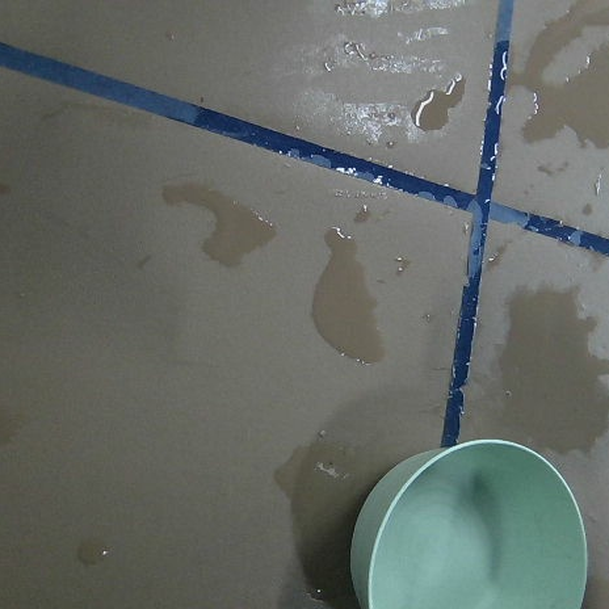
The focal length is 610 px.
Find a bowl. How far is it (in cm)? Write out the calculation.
Pixel: (470, 534)
Opposite edges: (353, 534), (584, 534)
Size in the image = 584 - 353 = 231 px
True size ≈ 11.6 cm
Depth = focal length × true size / size in the image = 610 × 11.6 / 231 = 30.6 cm
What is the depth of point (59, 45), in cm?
26.0
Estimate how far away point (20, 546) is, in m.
0.245
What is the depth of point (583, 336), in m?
0.361
